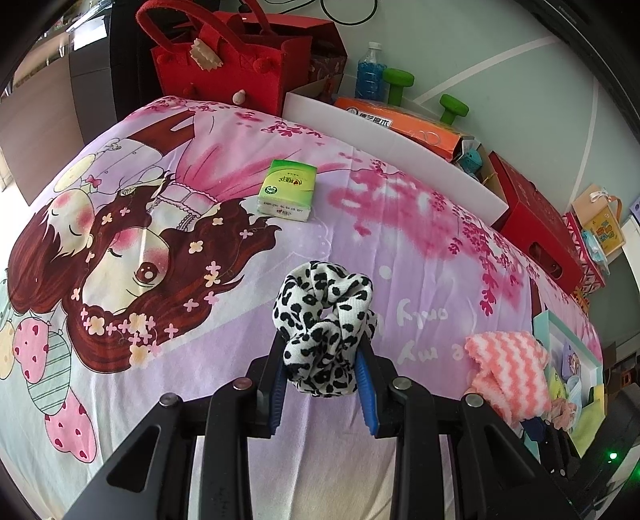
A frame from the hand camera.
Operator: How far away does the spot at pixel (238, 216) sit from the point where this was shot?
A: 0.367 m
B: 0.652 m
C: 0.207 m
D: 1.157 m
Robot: C
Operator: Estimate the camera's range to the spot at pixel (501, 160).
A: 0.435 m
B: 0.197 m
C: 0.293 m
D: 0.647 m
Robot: A
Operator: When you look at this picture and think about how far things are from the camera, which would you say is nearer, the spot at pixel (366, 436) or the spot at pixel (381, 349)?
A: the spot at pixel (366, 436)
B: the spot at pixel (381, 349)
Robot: A
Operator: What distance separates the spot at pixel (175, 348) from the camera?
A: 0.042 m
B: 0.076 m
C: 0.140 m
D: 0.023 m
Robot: C
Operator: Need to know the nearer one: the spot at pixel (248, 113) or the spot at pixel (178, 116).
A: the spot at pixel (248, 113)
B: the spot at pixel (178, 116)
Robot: B
